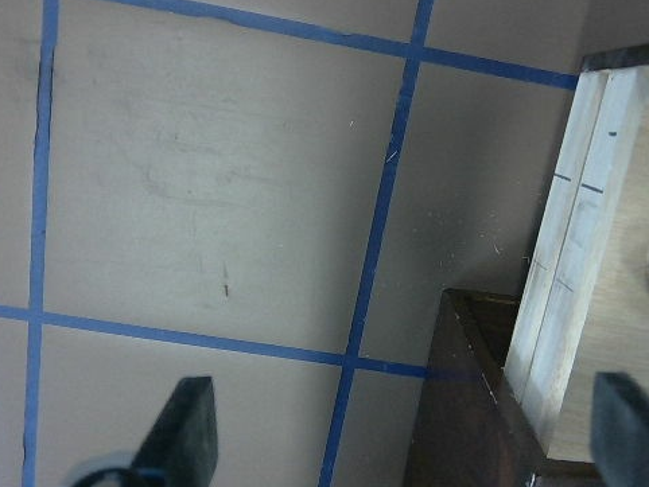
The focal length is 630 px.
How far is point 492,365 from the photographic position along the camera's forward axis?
365 millimetres

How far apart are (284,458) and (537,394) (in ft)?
0.874

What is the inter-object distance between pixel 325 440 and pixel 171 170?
246 millimetres

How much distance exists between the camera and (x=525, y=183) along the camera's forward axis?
0.444 meters

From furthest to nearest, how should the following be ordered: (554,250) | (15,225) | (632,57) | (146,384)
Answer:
(146,384), (15,225), (554,250), (632,57)

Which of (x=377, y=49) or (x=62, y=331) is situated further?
(x=62, y=331)

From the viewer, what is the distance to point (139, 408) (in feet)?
1.654

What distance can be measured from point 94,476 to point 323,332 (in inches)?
15.06

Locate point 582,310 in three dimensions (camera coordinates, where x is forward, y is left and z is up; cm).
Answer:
(29.2, -12.2, -3.2)

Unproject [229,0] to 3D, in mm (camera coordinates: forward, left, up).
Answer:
(406, 61, 157)

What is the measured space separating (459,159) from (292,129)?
119 millimetres

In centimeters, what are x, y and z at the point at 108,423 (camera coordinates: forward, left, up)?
(50.9, 17.0, -14.1)

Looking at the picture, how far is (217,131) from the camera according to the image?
17.06 inches

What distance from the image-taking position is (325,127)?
43.2cm

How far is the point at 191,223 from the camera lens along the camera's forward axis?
1.493 feet

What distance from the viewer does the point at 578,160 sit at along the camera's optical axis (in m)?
0.308

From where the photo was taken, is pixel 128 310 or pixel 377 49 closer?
pixel 377 49

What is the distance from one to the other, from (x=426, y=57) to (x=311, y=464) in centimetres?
33.3

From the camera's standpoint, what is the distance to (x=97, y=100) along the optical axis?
42.7 centimetres

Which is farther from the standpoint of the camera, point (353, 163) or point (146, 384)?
point (146, 384)

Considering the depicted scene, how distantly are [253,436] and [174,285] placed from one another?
0.463 feet

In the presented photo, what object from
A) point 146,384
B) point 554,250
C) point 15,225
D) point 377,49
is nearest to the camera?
point 554,250

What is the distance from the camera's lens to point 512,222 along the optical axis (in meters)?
0.453
